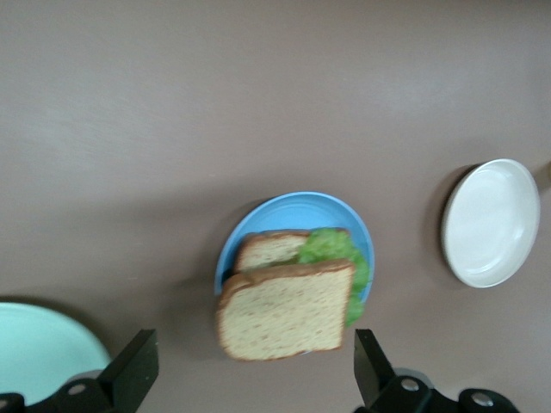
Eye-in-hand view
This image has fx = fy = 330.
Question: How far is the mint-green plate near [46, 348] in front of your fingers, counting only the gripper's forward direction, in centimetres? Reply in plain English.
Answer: Looking down the gripper's axis, the fingertips are behind the mint-green plate near [46, 348] by 14.4 cm.

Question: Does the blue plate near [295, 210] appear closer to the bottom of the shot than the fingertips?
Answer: No.

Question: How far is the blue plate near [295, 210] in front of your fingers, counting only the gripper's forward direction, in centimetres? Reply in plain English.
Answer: Looking down the gripper's axis, the fingertips are behind the blue plate near [295, 210] by 23.5 cm.

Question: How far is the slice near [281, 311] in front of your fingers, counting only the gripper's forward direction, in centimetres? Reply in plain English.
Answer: Looking down the gripper's axis, the fingertips are behind the slice near [281, 311] by 18.4 cm.

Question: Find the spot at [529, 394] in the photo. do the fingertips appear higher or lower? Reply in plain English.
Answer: In the photo, the fingertips appear higher than the spot at [529, 394].

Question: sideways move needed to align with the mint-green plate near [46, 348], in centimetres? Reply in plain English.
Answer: Lining my fingers up with the mint-green plate near [46, 348] takes a sideways move of 21.0 cm to the left.

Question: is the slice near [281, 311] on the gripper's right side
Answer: Yes

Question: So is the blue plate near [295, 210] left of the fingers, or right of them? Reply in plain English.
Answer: Measured against the claw, the blue plate near [295, 210] lies right.

